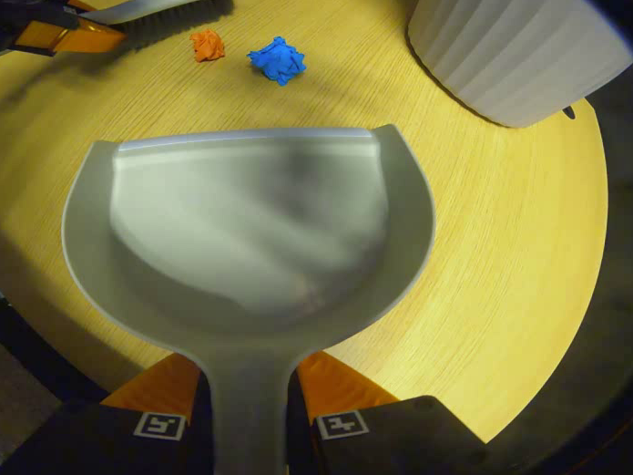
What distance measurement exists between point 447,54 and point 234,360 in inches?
12.10

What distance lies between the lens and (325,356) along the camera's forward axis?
0.13 m

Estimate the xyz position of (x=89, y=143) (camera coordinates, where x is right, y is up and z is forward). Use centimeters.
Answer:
(-19.3, 9.2, 18.3)

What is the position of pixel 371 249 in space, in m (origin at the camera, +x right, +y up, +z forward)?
(0.034, -0.009, 0.179)

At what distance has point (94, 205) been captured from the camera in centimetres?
13.7

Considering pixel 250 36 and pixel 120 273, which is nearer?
pixel 120 273

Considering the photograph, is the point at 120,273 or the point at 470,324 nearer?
the point at 120,273

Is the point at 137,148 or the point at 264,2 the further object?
the point at 264,2

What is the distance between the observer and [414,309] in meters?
0.22

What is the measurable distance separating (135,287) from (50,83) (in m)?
0.29

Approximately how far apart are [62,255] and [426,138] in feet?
1.12

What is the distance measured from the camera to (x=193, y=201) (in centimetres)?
16.7

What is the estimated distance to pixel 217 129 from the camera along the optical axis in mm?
207

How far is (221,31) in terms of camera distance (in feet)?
0.69

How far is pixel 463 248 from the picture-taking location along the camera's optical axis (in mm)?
235

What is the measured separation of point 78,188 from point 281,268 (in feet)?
0.44

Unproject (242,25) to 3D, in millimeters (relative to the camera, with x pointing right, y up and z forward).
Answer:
(-60, 246, 216)

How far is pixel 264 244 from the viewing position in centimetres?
17.2

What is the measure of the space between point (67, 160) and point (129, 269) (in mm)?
150

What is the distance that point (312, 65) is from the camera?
22.5cm

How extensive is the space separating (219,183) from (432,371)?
0.25m
